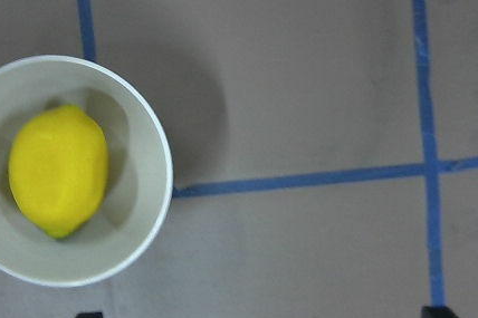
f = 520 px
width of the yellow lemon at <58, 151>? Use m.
Around 0.075 m.

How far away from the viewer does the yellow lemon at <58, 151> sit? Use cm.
Around 34.1 cm.

